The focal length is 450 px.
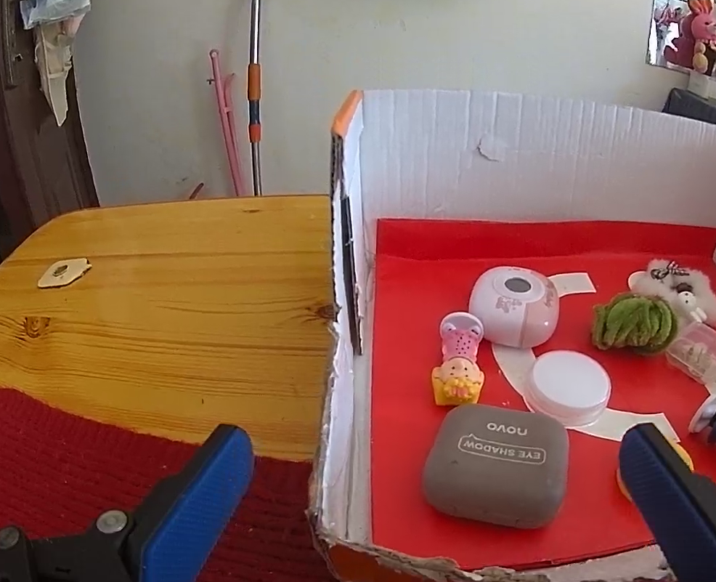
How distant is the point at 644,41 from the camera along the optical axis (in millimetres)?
903

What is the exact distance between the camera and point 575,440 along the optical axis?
16.3 cm

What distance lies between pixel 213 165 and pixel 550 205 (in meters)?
1.23

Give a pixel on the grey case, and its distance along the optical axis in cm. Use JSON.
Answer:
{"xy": [493, 474], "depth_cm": 13.2}

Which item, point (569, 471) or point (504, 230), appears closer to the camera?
point (569, 471)

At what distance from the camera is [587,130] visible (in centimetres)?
23.7

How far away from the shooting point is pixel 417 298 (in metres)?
0.25

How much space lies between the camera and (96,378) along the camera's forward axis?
0.737 feet

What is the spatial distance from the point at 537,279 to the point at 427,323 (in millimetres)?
63

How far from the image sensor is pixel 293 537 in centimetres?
14.5

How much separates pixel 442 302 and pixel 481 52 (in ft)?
3.38

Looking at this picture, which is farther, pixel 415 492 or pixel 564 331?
pixel 564 331

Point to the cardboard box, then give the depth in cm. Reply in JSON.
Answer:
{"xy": [550, 158], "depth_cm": 24.9}

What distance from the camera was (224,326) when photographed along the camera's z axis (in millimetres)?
257

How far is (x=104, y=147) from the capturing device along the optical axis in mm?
1318

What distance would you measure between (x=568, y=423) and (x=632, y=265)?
0.16m

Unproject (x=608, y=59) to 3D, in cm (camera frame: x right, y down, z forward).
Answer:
(65.3, -64.8, 95.8)

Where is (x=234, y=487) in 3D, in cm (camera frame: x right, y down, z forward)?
(-3.2, 4.7, 10.0)

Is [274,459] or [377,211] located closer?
[274,459]
